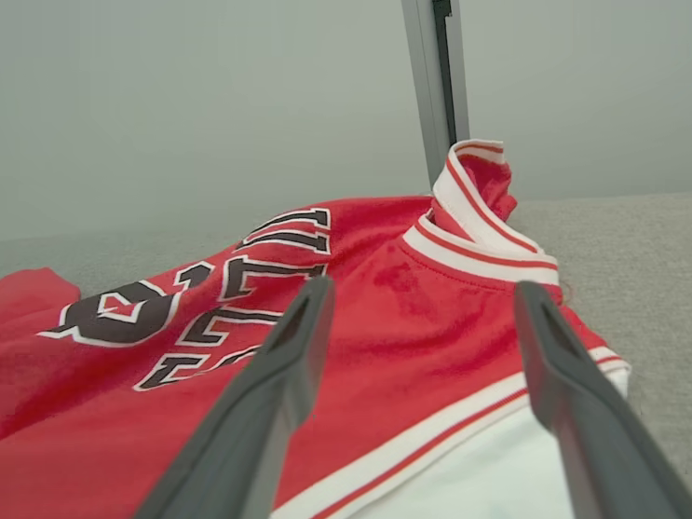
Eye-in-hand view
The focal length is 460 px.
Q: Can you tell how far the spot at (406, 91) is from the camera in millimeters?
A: ~589 millimetres.
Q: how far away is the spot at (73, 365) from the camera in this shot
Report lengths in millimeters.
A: ~228 millimetres.
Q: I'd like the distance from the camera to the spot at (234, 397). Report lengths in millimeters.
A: ~78 millimetres.
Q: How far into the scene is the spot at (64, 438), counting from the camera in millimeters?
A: ~199 millimetres.
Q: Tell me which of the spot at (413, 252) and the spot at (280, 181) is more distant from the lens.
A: The spot at (280, 181).
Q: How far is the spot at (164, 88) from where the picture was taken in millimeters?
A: ~697 millimetres.
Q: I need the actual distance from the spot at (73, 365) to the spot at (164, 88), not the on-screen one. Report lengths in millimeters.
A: ~566 millimetres.
